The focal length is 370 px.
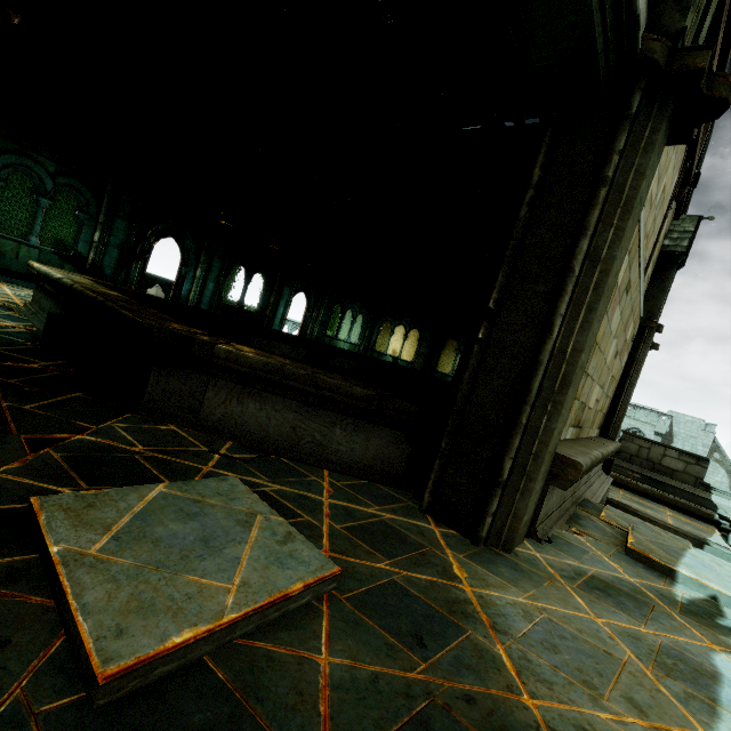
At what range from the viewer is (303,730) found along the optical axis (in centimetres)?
119

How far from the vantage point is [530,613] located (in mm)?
2236

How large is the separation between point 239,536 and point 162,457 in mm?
1193

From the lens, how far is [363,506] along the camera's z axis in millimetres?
2971

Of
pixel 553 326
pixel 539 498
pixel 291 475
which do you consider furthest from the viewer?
pixel 539 498

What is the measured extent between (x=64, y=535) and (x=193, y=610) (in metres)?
0.67

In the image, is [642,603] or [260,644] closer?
[260,644]

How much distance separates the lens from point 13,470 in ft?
6.66

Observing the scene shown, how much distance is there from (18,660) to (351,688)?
3.60 ft

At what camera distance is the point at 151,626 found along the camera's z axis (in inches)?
49.6

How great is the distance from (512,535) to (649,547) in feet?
7.01

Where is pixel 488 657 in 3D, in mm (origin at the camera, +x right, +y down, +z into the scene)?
(595, 1415, 1772)

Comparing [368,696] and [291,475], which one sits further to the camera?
[291,475]

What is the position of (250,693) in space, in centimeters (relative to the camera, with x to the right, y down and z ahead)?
(-39, 113, 125)

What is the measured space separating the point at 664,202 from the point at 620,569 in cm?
889

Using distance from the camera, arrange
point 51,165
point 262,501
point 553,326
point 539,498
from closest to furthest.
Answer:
1. point 262,501
2. point 553,326
3. point 539,498
4. point 51,165

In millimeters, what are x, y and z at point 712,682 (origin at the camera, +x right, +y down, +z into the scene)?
(2027, 1853, 2137)

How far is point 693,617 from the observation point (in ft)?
9.47

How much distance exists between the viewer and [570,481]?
11.7 ft

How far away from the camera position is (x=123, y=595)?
4.41ft

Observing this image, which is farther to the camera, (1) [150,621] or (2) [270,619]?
(2) [270,619]

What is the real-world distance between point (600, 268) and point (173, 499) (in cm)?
336

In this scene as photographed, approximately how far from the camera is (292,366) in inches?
143
